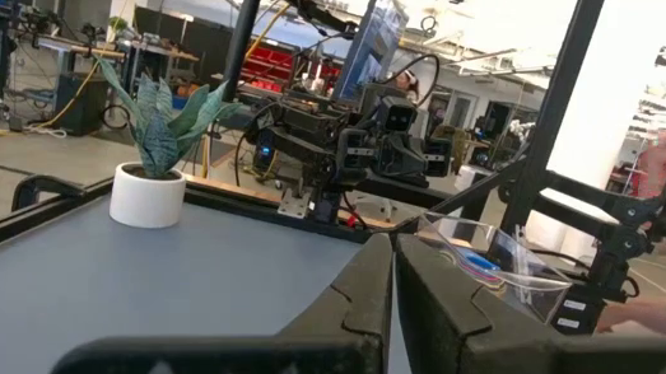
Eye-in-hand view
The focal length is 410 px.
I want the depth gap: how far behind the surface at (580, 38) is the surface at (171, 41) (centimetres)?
387.7
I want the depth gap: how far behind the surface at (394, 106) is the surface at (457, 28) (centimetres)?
379.5
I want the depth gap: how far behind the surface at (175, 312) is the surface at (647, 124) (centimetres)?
363.9
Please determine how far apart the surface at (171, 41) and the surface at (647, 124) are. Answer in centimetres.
514.5
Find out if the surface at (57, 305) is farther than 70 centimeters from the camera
no
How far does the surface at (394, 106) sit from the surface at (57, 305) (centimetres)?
47.5
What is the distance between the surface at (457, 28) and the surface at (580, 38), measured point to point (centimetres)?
412.6
